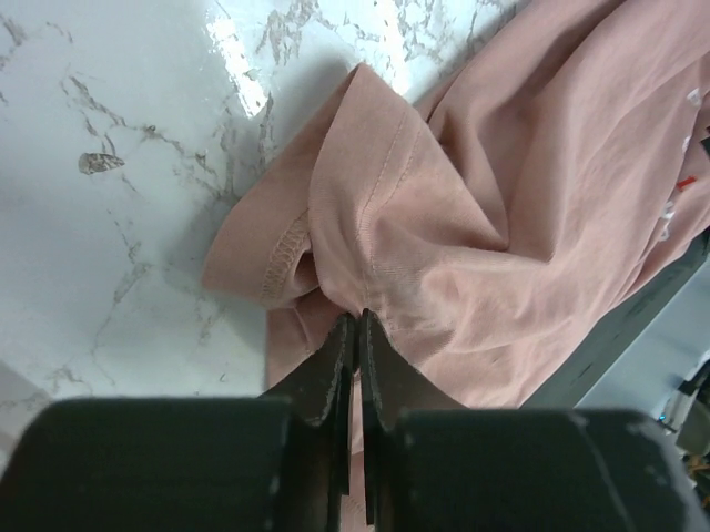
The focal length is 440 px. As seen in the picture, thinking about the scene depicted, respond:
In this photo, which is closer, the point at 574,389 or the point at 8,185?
the point at 8,185

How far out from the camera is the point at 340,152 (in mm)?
126

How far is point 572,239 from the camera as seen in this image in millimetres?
273

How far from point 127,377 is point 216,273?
51 mm

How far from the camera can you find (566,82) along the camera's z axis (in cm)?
18.6

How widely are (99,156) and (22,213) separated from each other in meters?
0.024

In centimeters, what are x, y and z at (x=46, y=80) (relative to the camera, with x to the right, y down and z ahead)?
(-7.6, -4.5, 10.4)

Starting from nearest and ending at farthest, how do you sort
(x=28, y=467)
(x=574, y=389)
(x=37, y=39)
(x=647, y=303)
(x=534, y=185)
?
(x=28, y=467), (x=37, y=39), (x=534, y=185), (x=574, y=389), (x=647, y=303)

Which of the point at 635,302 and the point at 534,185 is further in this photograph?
the point at 635,302

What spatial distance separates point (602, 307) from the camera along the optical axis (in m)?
0.321

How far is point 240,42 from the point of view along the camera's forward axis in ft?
0.412

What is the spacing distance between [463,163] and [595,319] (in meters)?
0.220

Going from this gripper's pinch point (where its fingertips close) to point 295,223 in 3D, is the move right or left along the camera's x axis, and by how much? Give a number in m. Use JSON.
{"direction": "left", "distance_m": 0.018}

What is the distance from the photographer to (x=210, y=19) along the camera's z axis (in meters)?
0.118

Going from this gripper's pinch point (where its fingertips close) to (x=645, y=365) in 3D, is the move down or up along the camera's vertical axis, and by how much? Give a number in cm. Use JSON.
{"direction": "down", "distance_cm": 11.5}

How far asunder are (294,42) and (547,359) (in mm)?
271

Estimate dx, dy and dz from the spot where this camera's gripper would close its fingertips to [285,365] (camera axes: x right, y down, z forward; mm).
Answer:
(-30, 23, 35)

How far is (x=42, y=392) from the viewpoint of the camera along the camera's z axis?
13.4 centimetres

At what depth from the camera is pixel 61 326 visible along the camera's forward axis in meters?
0.129

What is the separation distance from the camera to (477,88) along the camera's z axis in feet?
0.560

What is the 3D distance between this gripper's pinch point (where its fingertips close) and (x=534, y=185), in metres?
0.092

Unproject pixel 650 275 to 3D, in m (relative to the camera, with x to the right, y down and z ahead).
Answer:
(0.233, 0.006, 0.348)

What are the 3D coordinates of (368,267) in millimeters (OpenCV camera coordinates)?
(2, 0, 127)

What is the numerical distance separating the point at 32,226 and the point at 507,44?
0.178 meters

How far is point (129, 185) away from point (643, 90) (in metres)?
0.264

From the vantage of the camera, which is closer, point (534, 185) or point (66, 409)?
point (66, 409)

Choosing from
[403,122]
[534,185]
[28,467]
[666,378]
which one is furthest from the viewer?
[666,378]
